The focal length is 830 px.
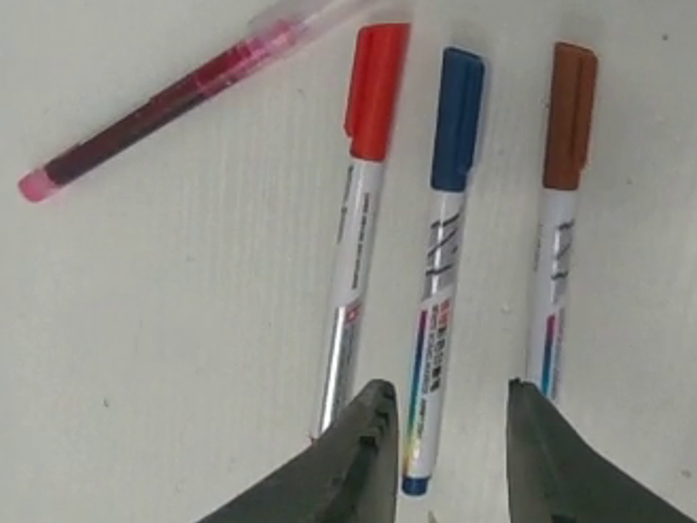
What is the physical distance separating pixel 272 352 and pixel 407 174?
0.077m

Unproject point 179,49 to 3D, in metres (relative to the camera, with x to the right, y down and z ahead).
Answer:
(-0.053, -0.068, 0.277)

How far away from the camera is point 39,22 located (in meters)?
0.293

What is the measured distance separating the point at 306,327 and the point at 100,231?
8.0cm

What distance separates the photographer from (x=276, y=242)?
10.90 inches

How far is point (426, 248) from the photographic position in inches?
10.17

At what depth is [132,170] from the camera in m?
0.290

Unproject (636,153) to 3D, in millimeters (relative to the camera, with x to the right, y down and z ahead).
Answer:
(84, -32, 235)

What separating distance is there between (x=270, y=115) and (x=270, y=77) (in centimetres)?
1.2

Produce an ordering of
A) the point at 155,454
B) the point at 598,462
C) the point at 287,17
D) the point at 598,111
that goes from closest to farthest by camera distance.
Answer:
1. the point at 598,462
2. the point at 598,111
3. the point at 287,17
4. the point at 155,454

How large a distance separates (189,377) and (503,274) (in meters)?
0.117

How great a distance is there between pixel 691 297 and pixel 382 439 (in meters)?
0.152

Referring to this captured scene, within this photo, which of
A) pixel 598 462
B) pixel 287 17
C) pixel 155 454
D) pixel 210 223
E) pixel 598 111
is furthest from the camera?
pixel 155 454

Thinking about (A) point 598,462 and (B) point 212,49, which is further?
(B) point 212,49

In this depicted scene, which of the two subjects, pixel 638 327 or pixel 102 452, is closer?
pixel 638 327

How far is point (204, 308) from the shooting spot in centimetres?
28.9

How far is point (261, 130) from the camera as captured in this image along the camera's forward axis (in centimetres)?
27.3

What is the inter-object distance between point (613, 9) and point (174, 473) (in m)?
0.215

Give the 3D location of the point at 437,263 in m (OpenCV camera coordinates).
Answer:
(0.027, 0.001, 0.250)

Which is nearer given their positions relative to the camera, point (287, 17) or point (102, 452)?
point (287, 17)

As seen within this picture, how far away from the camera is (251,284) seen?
0.926 feet

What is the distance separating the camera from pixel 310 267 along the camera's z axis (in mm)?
274

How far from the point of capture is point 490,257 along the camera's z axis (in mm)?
253
